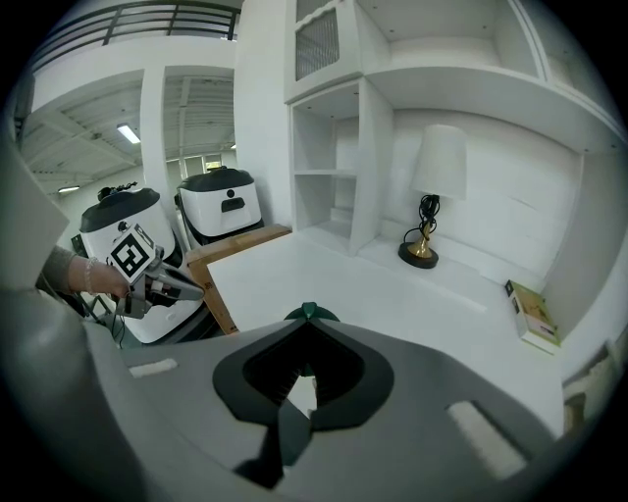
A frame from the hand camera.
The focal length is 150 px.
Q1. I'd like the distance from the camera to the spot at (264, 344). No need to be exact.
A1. 7cm.

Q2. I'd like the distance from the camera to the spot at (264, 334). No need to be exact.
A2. 8cm.

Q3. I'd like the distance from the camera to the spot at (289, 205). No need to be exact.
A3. 99cm.

